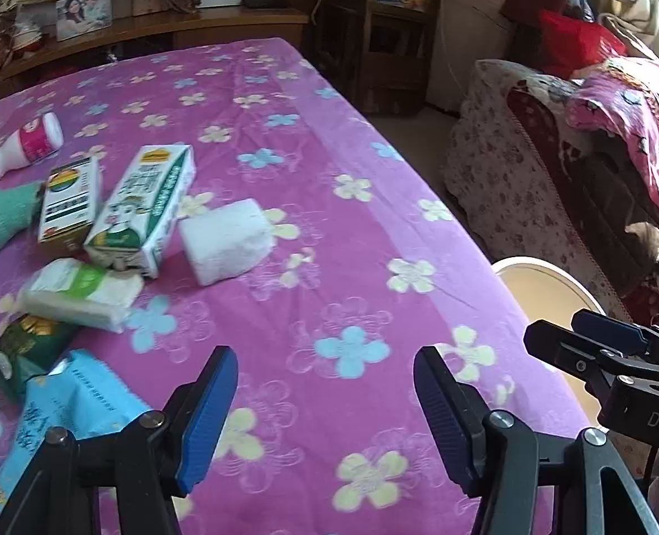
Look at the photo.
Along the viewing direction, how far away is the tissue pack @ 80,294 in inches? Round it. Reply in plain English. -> The camera depth at the tissue pack @ 80,294 is 7 in.
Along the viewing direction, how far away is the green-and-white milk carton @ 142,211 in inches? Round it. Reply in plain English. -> The camera depth at the green-and-white milk carton @ 142,211 is 8 in.
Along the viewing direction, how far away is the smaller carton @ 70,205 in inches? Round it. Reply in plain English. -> The camera depth at the smaller carton @ 70,205 is 8 in.
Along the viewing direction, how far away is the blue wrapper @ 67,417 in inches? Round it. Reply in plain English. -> The camera depth at the blue wrapper @ 67,417 is 5 in.
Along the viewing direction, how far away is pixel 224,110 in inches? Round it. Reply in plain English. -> The camera depth at pixel 224,110 is 15 in.
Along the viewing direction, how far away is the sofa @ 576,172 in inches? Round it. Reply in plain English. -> The camera depth at the sofa @ 576,172 is 22 in.
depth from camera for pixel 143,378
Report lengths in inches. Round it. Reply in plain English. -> Pixel 143,378 has a depth from the camera of 7 in.
